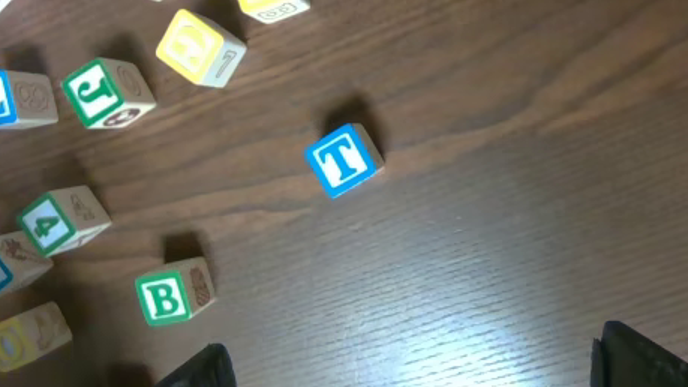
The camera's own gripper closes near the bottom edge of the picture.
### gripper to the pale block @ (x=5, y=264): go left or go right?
Left, I think.

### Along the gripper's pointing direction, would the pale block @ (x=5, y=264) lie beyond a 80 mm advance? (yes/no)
yes

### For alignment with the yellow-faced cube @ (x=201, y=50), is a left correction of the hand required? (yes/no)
yes

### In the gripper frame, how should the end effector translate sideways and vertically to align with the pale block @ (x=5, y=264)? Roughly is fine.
The gripper should go 10 in to the left and 4 in down.

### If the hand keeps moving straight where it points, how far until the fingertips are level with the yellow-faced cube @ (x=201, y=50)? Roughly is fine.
Roughly 8 in ahead of the tips.

